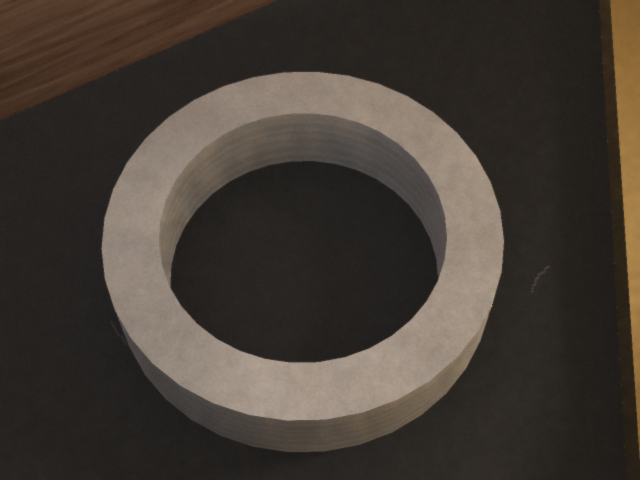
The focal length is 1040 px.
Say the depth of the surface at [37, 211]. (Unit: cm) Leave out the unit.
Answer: 30.4
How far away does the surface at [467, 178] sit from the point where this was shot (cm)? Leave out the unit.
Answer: 28.1
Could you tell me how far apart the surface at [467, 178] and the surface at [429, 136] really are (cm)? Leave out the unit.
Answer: 1.7
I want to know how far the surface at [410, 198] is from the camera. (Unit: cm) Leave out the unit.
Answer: 30.2
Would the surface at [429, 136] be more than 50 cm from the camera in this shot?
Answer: No.
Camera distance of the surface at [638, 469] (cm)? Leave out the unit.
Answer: 25.5
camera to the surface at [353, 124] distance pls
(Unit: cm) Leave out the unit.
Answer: 29.2
